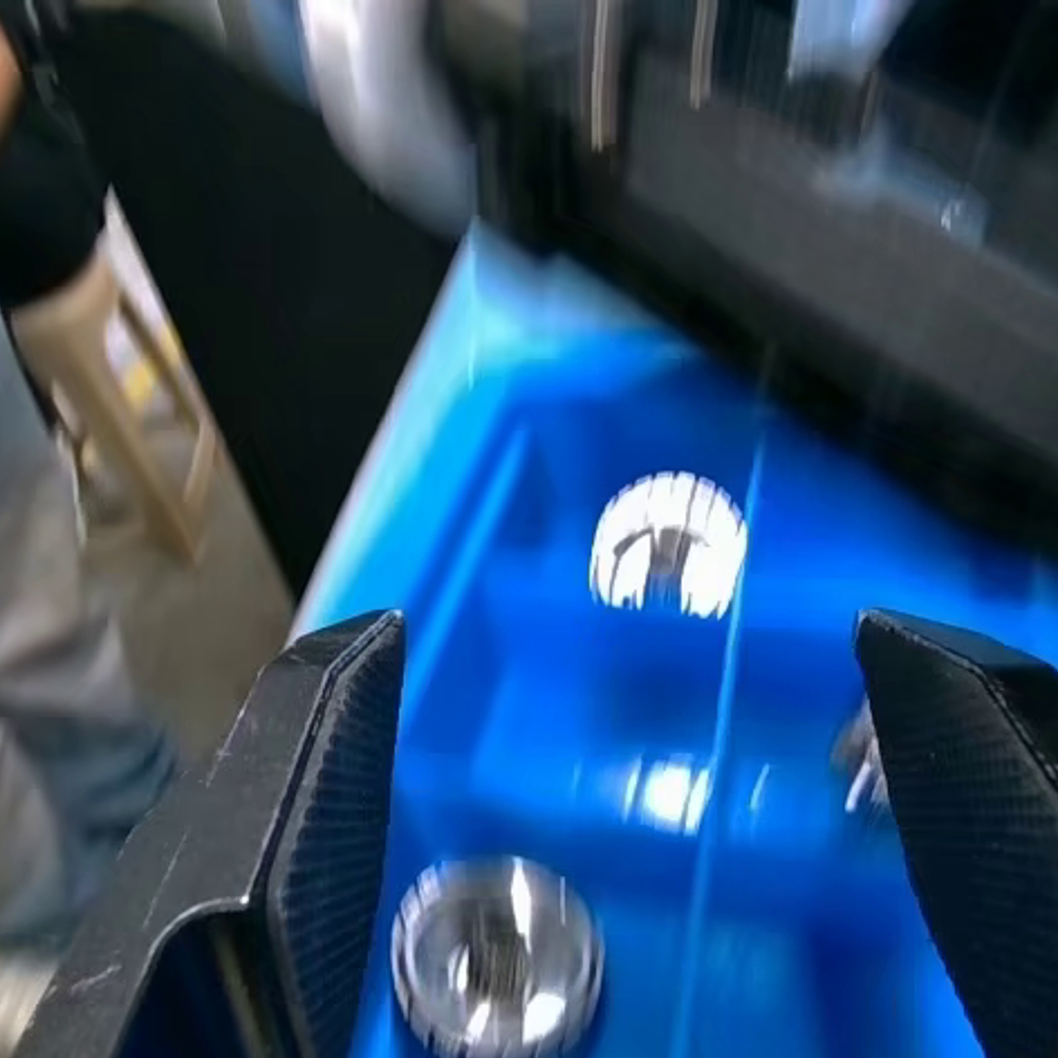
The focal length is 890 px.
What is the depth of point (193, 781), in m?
0.068
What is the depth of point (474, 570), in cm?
18.4
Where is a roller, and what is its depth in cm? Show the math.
Location: (496, 962)
Endpoints: (391, 966), (601, 966)
Size in the image = 601 - 391 = 210 px
Physical size ≈ 3.5 cm
Distance = focal length · physical size / size in the image = 890 · 3.5 / 210 = 14.8 cm
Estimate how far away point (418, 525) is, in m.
0.181
